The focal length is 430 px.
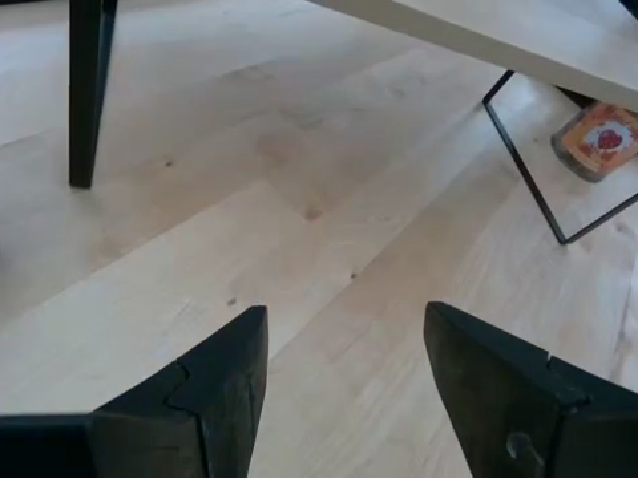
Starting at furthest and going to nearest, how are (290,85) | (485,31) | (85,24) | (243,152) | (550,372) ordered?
(290,85), (243,152), (485,31), (85,24), (550,372)

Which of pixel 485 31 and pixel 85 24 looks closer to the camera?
pixel 85 24

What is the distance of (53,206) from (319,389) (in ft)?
0.559

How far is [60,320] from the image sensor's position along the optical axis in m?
0.192

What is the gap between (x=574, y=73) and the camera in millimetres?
233

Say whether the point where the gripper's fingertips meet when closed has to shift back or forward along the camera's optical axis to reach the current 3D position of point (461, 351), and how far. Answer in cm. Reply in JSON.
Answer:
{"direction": "back", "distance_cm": 2.3}

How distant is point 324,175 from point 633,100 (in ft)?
0.640

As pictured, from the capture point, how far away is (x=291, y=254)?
26.9cm

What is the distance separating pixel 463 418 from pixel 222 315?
6.35 inches

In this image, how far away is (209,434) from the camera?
62 mm

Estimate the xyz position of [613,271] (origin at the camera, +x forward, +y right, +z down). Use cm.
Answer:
(41.7, 28.0, 3.1)

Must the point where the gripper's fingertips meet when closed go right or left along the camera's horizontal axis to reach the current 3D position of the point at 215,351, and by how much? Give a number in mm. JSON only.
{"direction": "left", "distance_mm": 25}

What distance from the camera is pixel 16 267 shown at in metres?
0.197

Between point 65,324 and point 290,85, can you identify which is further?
point 290,85

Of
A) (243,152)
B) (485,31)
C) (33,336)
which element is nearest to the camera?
(33,336)

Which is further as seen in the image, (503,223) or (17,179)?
(503,223)

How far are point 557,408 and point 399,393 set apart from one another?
0.640 ft

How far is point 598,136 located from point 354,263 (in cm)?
36.1

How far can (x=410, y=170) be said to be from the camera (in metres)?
0.372

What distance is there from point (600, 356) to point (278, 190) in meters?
0.279

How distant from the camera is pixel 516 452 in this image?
0.069 m

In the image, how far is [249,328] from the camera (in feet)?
0.293

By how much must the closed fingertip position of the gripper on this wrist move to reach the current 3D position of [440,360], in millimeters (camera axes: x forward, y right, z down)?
(-12, 21, 7)

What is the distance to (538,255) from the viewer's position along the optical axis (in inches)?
15.02

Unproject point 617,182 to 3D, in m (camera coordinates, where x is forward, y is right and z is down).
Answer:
(0.541, 0.368, -0.070)

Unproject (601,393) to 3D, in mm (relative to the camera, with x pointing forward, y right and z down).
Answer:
(62, 40, 22)

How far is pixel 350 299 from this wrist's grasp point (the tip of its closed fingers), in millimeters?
160
